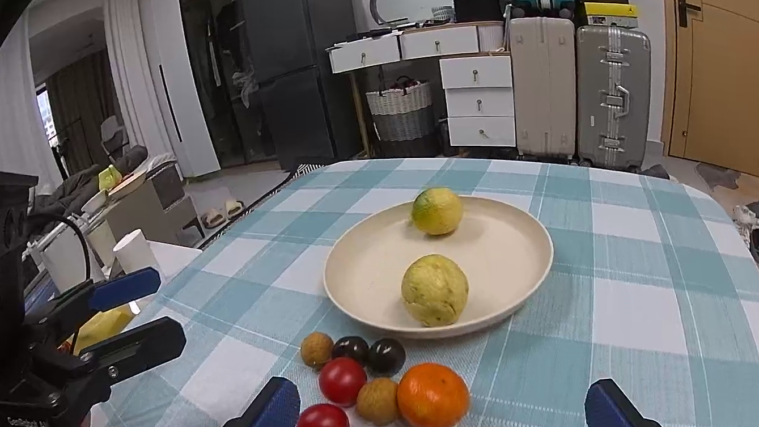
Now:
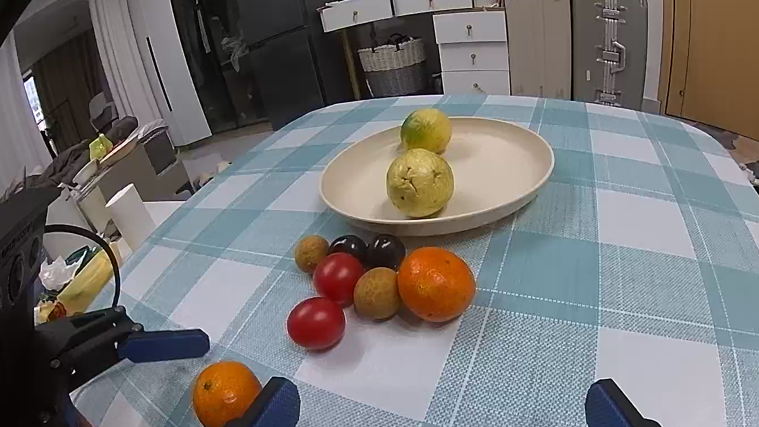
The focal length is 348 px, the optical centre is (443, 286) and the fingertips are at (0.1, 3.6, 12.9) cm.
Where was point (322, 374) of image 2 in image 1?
out of view
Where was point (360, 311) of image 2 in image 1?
[362, 415]
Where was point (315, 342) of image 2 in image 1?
out of view
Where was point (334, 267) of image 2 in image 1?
[338, 373]
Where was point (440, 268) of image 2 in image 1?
[437, 388]
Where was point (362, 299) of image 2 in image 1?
[365, 409]
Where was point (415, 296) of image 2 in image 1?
[413, 413]
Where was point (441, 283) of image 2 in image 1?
[437, 403]
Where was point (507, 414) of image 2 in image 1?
out of view
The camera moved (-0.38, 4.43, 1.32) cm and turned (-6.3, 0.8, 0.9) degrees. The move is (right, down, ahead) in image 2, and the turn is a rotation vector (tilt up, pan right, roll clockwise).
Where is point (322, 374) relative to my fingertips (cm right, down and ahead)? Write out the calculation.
In image 1: out of view, so can't triangulate
Estimated depth ~ 17.6 cm
Right of the camera ~ -6.5 cm
Down from the camera ~ 4.8 cm
Offset = (right, down, depth) - fingertips = (-6.5, 4.8, 17.6) - (0.1, 3.6, 12.9) = (-6.6, 1.2, 4.7) cm
Would closing now pinch that exact spot? no
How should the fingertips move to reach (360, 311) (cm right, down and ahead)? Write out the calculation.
In image 1: (362, 415)
Lens distortion: too large to triangulate
Estimated depth ~ 19.2 cm
Right of the camera = (x - centre x) * depth / focal length = (360 - 443) * 19.2 / 348 = -4.6 cm
Down from the camera = (y - centre y) * depth / focal length = (311 - 286) * 19.2 / 348 = 1.4 cm
Offset = (right, down, depth) - fingertips = (-4.6, 1.4, 19.2) - (0.1, 3.6, 12.9) = (-4.7, -2.2, 6.3) cm
Would closing now pinch that exact spot? no
